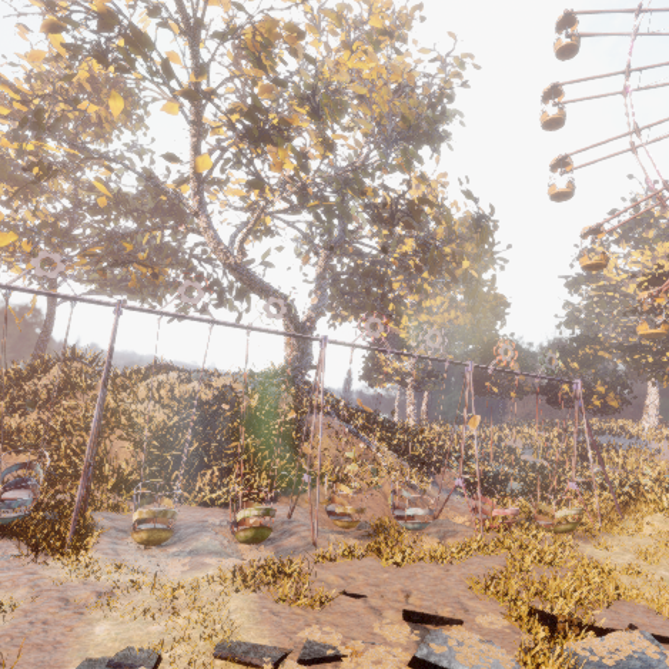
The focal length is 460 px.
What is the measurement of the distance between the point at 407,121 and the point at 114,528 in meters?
19.5

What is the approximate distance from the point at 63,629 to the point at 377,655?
511 cm

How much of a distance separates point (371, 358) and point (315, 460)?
120 ft

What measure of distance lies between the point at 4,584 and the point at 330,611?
6292mm

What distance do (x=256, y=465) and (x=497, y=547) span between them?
10409mm

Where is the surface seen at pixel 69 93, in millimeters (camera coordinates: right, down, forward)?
(-22029, -20246, 41695)

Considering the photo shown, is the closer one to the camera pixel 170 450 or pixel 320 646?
pixel 320 646

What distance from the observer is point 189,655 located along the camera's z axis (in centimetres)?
720

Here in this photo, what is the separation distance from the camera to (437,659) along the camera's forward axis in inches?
279

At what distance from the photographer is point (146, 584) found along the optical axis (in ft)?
31.4

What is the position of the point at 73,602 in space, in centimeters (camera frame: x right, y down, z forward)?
(-468, 490, 872)

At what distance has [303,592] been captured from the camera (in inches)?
359

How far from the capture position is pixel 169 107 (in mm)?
22664

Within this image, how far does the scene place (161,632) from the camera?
7746 millimetres

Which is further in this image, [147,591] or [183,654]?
[147,591]

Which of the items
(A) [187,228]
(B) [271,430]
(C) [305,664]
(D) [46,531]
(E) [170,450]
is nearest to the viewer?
(C) [305,664]

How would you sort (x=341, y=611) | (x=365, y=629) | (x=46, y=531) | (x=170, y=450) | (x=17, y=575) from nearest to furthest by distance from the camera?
(x=365, y=629), (x=341, y=611), (x=17, y=575), (x=46, y=531), (x=170, y=450)

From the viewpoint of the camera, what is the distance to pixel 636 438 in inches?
2003

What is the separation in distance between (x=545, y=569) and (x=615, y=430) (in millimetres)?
55265

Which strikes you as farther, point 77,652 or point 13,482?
point 13,482

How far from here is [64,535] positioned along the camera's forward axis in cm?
1154

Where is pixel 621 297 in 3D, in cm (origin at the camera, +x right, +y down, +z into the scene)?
(4698, -601, 7016)

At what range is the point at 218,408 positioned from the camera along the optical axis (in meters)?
20.2
